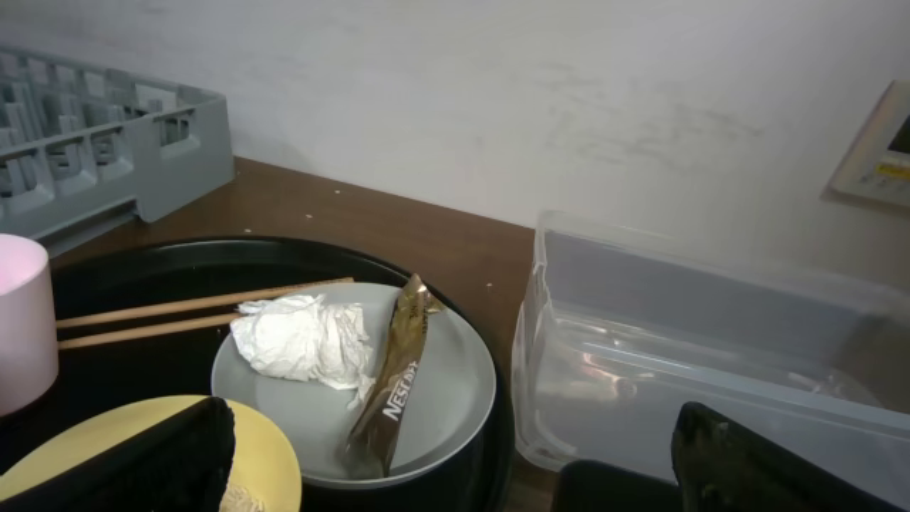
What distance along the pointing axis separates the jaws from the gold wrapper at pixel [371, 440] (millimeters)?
130 millimeters
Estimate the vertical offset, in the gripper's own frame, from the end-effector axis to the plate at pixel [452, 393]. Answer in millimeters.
Down: 153 millimeters
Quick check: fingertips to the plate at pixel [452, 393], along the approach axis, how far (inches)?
7 inches
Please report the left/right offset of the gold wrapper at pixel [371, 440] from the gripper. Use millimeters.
Left: 48 millimeters
